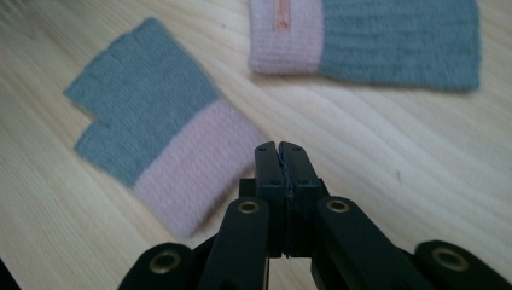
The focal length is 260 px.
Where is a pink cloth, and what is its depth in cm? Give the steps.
Pixel: (185, 181)
Opposite edges: (156, 216), (243, 117)
Size in pixels = √((243 − 156)² + (216 − 117)²) = 132 px
True size ≈ 8.2 cm
Distance from the camera = focal length × true size ÷ size in pixels = 260 × 8.2 ÷ 132 = 16.2 cm
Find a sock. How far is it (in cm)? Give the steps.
Pixel: (169, 139)
Opposite edges: (113, 176), (208, 80)
Size in pixels = √((208 − 113)² + (176 − 80)²) = 135 px
True size ≈ 9.2 cm
Distance from the camera = focal length × true size ÷ size in pixels = 260 × 9.2 ÷ 135 = 17.7 cm
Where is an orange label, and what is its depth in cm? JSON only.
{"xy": [279, 13], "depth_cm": 18.9}
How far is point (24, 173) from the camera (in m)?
0.20
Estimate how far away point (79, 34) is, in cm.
22.6
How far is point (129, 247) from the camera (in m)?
0.17
